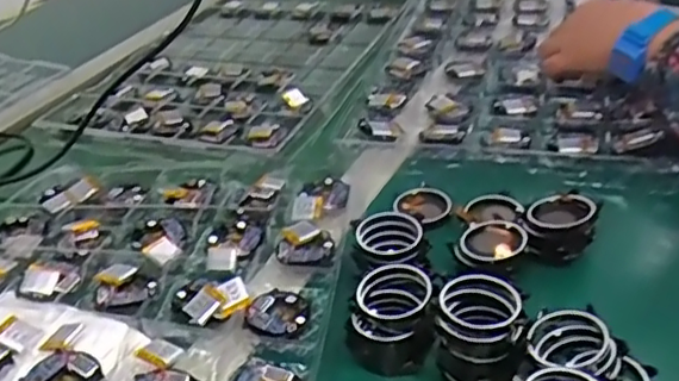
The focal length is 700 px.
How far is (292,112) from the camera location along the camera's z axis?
0.72 metres

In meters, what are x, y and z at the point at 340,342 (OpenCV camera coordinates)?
(0.000, 0.095, 0.439)

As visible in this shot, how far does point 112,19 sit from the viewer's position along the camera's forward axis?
1168mm

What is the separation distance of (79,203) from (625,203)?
449 mm

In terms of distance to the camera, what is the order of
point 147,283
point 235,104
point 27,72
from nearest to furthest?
1. point 147,283
2. point 235,104
3. point 27,72

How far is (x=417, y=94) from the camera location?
709 mm

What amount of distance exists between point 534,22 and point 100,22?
72.0 centimetres

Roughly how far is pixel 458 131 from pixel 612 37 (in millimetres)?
279

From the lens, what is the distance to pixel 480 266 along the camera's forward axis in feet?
1.56

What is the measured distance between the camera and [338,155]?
0.62 meters

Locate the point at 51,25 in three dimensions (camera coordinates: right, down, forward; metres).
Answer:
(-0.462, -0.265, 1.129)

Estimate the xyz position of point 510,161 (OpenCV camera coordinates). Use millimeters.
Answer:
(144, -25, 593)

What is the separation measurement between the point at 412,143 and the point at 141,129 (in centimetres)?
29.3

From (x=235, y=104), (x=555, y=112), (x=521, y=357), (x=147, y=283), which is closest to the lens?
(x=521, y=357)

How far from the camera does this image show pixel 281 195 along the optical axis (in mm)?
576

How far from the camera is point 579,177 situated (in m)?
0.57

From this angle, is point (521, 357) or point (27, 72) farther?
point (27, 72)

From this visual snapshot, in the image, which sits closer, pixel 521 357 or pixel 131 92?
pixel 521 357

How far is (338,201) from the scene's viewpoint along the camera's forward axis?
56.1cm

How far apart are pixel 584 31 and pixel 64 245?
63.3 cm

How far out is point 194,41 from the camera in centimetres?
92.6

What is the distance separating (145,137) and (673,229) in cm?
49.3

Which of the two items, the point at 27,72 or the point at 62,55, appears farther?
the point at 62,55
